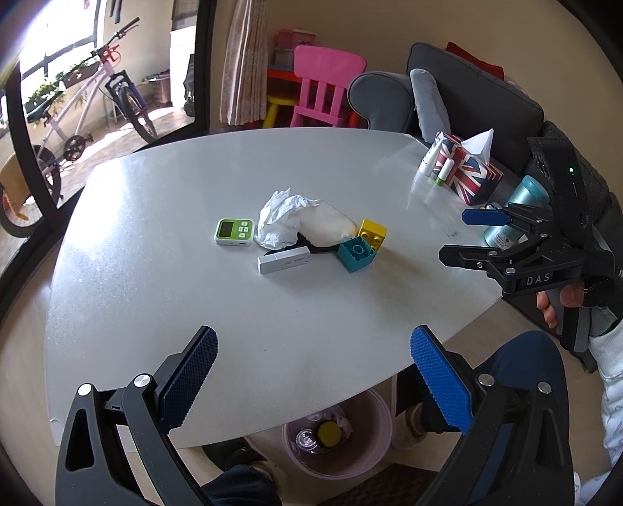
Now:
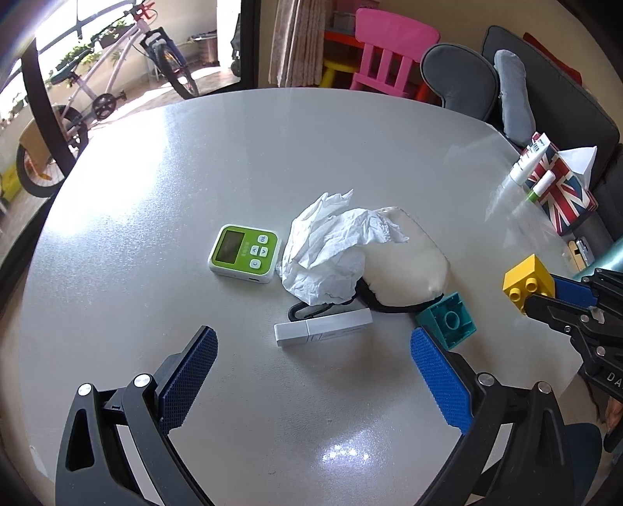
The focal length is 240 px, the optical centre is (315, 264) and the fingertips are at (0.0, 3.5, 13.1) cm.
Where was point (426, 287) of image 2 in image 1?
[339, 235]
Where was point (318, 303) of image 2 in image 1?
[279, 247]
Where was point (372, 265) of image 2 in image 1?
[305, 226]
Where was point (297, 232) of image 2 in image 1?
[264, 212]
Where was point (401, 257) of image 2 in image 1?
[322, 221]
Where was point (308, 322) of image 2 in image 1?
[275, 254]
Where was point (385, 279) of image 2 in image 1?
[314, 233]
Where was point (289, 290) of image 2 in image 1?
[263, 244]
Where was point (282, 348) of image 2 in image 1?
[263, 275]
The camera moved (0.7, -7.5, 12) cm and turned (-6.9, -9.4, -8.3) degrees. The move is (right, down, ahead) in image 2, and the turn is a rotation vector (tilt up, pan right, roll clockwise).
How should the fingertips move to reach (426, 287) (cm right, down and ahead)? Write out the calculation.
In image 1: (339, 235)
Lens distortion: small
With the camera's turn undone = (339, 235) rotated by (6.9, 9.4, 8.3) degrees = (387, 211)
Shift in y = 211 - 287 = -76 px
Pixels from centre = 211 - 264 = -53 px
Depth = (focal length * move down - pixels from centre * move ahead) / shift = (240 * (-7.5) - (-53) * 12) / (-76) = (-1800 - (-636)) / (-76) = -1164 / (-76) = 15.3 cm
Right of the camera ≈ 7.7 cm
Down from the camera ≈ 1.6 cm
Offset = (right, down, depth) - fingertips = (7.7, 1.6, 15.3) - (0.0, 3.5, 13.1) = (7.7, -1.9, 2.2) cm
Is that point where the fingertips would close? no
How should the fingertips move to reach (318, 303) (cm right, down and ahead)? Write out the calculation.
In image 1: (279, 247)
Lens distortion: small
With the camera's turn undone = (279, 247) rotated by (6.9, 9.4, 8.3) degrees = (323, 216)
Shift in y = 216 - 303 = -87 px
Pixels from centre = 216 - 264 = -48 px
Depth = (focal length * move down - pixels from centre * move ahead) / shift = (240 * (-7.5) - (-48) * 12) / (-87) = (-1800 - (-576)) / (-87) = -1224 / (-87) = 14.1 cm
Right of the camera = (x - centre x) * depth / focal length = (318 - 315) * 14.1 / 240 = 0.2 cm
Down from the camera = (y - centre y) * depth / focal length = (303 - 264) * 14.1 / 240 = 2.3 cm
Offset = (right, down, depth) - fingertips = (0.2, 2.3, 14.1) - (0.0, 3.5, 13.1) = (0.2, -1.2, 1.0) cm
Is that point where the fingertips would close? maybe
